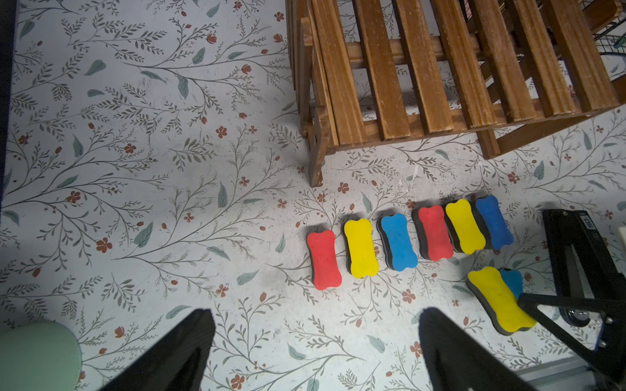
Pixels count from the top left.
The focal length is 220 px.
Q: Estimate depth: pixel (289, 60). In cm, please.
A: 35.5 cm
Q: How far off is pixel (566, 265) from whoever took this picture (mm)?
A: 318 mm
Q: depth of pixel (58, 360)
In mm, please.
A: 256 mm
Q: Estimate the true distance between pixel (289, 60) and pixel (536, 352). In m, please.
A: 0.541 m
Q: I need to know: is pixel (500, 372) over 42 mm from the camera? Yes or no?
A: yes
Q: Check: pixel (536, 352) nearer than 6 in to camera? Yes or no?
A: no
